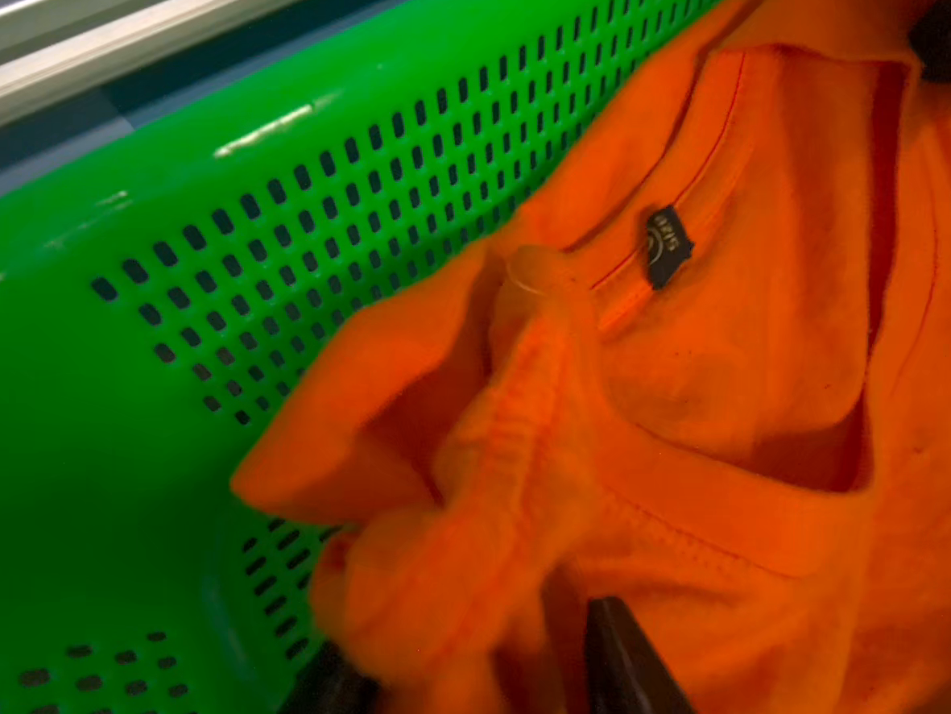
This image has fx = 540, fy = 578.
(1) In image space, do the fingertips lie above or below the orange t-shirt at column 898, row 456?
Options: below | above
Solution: below
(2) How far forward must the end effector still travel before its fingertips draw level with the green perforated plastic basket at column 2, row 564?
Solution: 1.4 centimeters
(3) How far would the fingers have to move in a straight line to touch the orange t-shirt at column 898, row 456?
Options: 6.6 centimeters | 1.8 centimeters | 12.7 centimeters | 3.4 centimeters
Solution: 12.7 centimeters
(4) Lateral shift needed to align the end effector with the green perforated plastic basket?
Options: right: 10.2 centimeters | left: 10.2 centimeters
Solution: left: 10.2 centimeters
